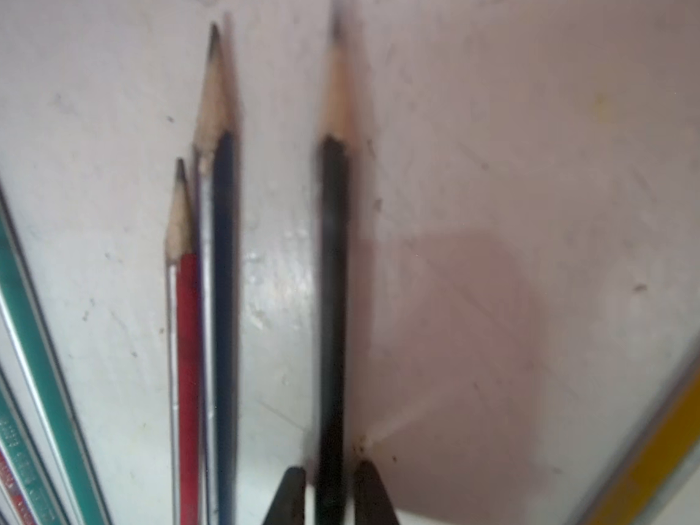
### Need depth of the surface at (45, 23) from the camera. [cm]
7.5 centimetres.

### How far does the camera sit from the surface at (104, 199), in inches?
3.4 inches.

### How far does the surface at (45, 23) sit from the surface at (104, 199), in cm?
3.2 centimetres.

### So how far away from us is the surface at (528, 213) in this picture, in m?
0.067 metres.

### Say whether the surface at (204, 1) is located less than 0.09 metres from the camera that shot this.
Yes.

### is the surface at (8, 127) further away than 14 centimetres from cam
No.

